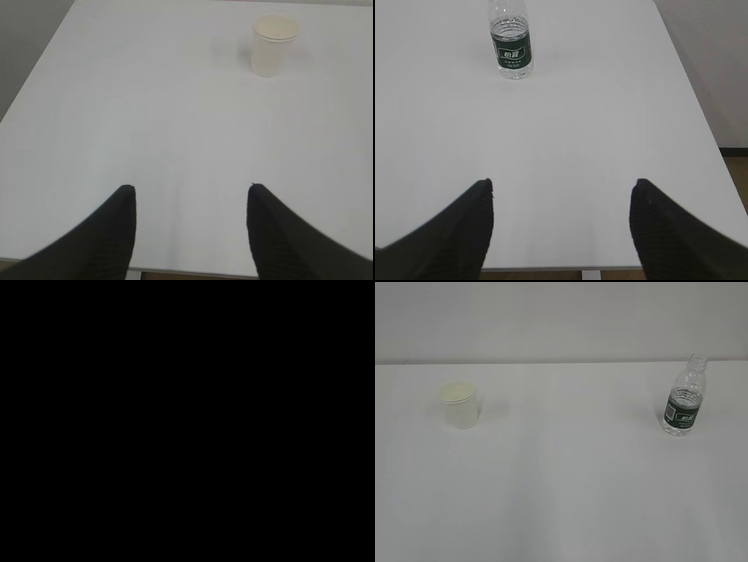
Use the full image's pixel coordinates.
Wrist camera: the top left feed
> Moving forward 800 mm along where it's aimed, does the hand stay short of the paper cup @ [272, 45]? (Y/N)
N
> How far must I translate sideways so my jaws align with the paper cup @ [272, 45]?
right by 0.133 m
